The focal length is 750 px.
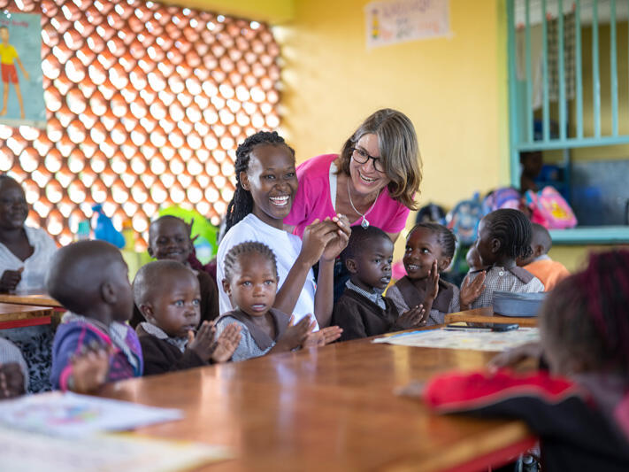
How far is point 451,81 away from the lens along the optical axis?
16.7 feet

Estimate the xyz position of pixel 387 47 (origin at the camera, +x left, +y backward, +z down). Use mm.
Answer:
(-526, -5438, -1367)

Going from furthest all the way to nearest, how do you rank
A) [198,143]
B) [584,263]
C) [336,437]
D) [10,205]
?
[198,143] > [10,205] > [584,263] > [336,437]

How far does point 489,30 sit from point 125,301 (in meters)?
3.97

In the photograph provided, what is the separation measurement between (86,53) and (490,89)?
8.61 ft

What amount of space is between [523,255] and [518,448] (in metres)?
1.62

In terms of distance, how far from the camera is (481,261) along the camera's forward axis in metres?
2.45

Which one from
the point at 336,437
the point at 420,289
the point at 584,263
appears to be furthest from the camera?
the point at 420,289

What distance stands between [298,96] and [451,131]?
4.87ft

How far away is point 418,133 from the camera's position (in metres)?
5.25

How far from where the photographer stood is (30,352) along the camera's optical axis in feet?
8.60

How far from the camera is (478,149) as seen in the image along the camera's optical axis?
495 centimetres

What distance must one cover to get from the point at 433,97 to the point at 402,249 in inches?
42.2

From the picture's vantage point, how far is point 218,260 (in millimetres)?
2084

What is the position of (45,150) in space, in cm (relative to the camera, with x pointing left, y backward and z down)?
(165, -463, -52)

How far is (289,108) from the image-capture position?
20.1 ft

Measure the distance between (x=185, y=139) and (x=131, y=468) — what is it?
483 cm

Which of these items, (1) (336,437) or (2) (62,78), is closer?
(1) (336,437)

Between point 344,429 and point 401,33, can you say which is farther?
point 401,33

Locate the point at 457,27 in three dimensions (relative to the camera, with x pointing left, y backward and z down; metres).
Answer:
(-0.96, -5.01, -1.40)

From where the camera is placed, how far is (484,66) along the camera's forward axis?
488 centimetres

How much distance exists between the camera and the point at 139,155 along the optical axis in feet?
16.7
